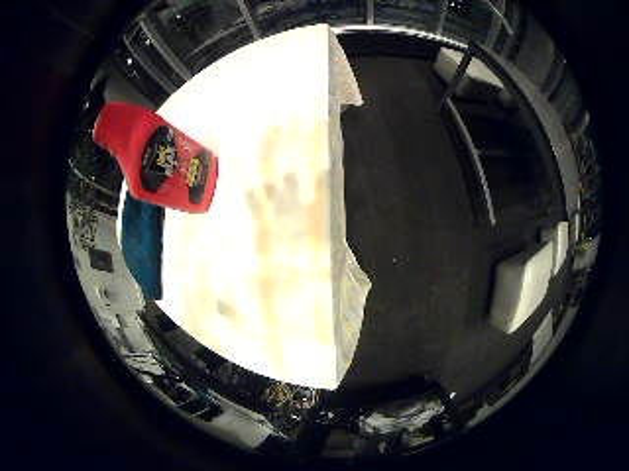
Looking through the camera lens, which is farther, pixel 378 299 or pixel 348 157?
pixel 348 157

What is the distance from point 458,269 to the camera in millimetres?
676

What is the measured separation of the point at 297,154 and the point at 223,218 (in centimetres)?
14.2

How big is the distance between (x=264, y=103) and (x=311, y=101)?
0.315 ft

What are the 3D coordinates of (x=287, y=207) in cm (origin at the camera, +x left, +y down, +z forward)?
(5.7, 1.3, 17.3)

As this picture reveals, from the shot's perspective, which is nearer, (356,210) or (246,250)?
(246,250)

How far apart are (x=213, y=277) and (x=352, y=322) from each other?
0.30 meters

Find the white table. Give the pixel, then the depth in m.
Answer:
(276, 256), 0.160 m

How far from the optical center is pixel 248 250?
0.538 ft

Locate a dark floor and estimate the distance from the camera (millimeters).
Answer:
[433,216], 775 millimeters

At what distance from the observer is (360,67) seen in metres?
1.15

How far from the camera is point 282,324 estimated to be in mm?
137

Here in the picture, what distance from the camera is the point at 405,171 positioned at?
33.68 inches

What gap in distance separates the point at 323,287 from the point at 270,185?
0.461 feet

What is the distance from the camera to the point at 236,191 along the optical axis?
187mm

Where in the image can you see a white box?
(527,275)

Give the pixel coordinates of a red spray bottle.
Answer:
[158, 157]

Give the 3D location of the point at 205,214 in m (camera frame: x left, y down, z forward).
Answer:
(0.204, 0.030, 0.182)

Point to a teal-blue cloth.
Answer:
(142, 248)

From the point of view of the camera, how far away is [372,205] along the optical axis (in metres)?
0.83

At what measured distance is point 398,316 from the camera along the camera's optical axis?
655mm
